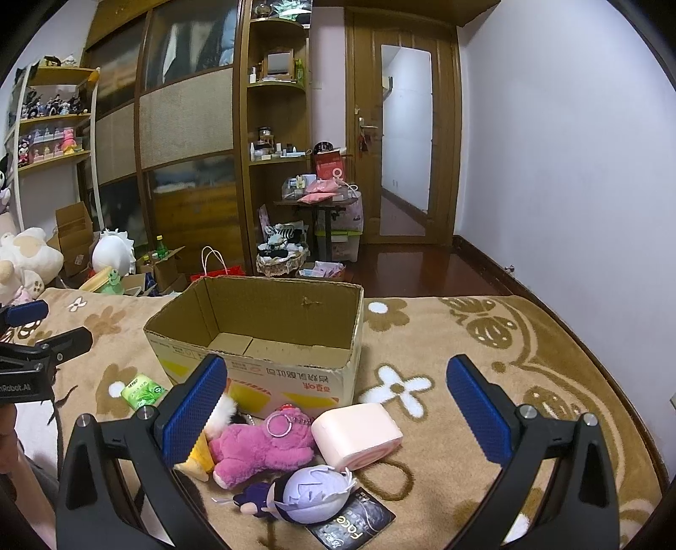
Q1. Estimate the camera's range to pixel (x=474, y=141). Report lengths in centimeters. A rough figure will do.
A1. Around 157 cm

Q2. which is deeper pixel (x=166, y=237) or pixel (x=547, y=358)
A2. Pixel (x=166, y=237)

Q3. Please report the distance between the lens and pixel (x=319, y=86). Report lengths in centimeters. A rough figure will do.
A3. Around 147 cm

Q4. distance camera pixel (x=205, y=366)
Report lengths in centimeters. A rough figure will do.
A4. Around 9 cm

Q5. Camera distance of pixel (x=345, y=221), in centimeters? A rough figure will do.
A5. Around 154 cm

